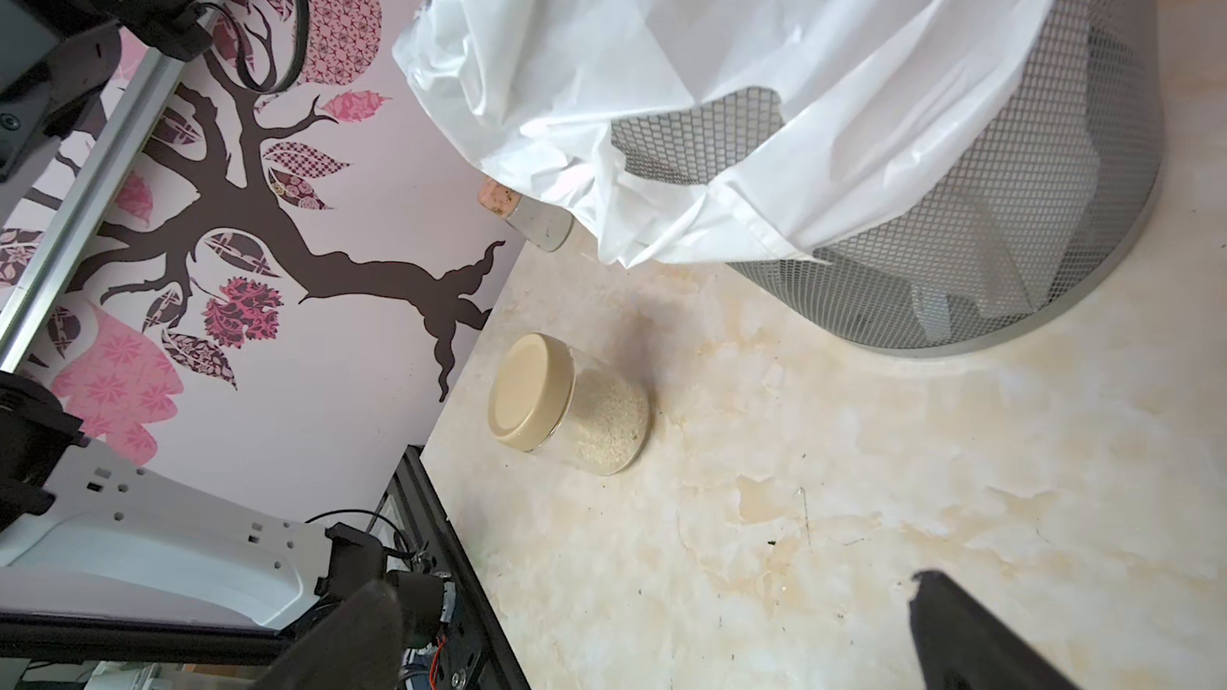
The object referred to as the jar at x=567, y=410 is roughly 12.7 cm long.
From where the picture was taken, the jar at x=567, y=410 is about 38.6 cm away.
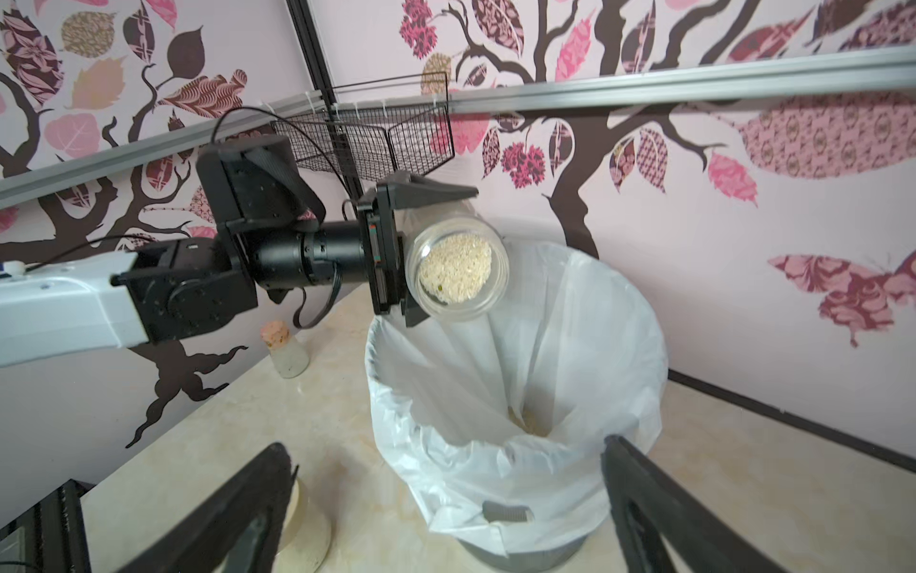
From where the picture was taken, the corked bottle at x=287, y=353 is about 65.5 cm away.
